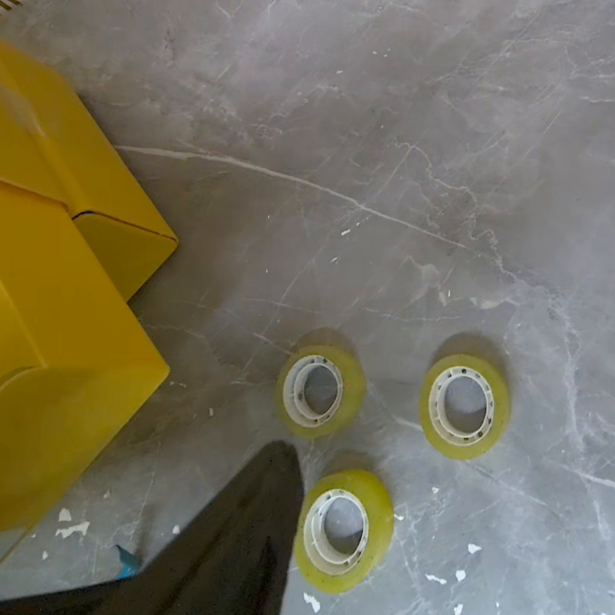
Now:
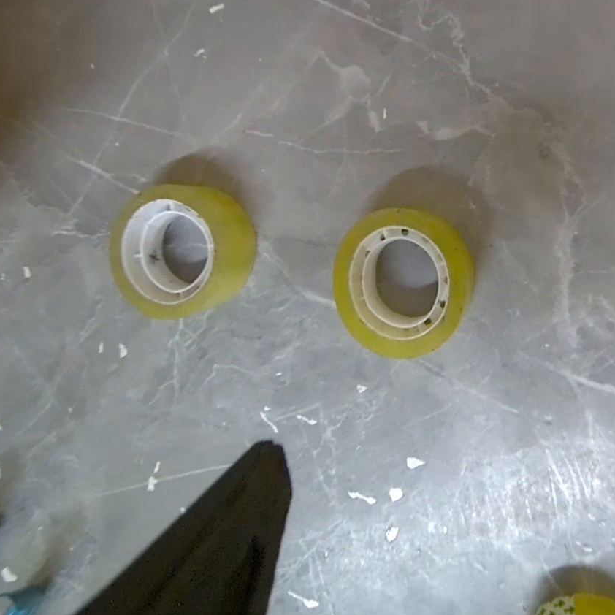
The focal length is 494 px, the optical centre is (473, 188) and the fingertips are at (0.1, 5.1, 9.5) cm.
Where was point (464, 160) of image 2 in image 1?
[501, 322]
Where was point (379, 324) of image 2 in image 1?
[449, 435]
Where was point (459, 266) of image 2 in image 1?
[500, 394]
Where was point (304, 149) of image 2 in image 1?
[398, 319]
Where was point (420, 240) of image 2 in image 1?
[474, 375]
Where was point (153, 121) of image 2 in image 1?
[303, 305]
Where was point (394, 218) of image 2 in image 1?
[457, 362]
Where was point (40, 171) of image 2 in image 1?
[227, 340]
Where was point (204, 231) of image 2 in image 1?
[336, 376]
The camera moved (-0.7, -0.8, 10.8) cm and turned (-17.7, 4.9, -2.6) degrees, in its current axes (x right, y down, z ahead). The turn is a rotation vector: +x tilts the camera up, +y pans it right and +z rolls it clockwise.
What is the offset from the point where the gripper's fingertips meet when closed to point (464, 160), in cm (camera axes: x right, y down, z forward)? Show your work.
Same point in image 1: (501, 322)
Lens distortion: small
Corrected for the turn = (501, 322) rotated by (17.7, -4.9, 2.6) degrees = (456, 166)
Disparity in x = 456 - 464 = -8 px, too small to triangulate
Estimated depth ≈ 18.2 cm
Right of the camera = (x - centre x) · depth / focal length = (464 - 473) · 18.2 / 494 = -0.3 cm
Down from the camera = (y - centre y) · depth / focal length = (160 - 188) · 18.2 / 494 = -1.0 cm
From the fingertips = (right, down, depth) - fingertips = (-0.3, -1.0, 18.2) - (0.1, 5.1, 9.5) = (-0.4, -6.1, 8.7) cm
If I closed now, would that point be between the fingertips? no
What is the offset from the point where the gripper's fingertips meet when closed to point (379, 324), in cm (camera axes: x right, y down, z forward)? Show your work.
Same point in image 1: (449, 435)
Lens distortion: small, but non-square pixels can throw off triangulation
Estimated depth ≈ 16.9 cm
Right of the camera ≈ -3.2 cm
Down from the camera ≈ 4.3 cm
From the fingertips = (right, down, depth) - fingertips = (-3.2, 4.3, 16.9) - (0.1, 5.1, 9.5) = (-3.3, -0.8, 7.4) cm
If I closed now, would that point be between the fingertips? no
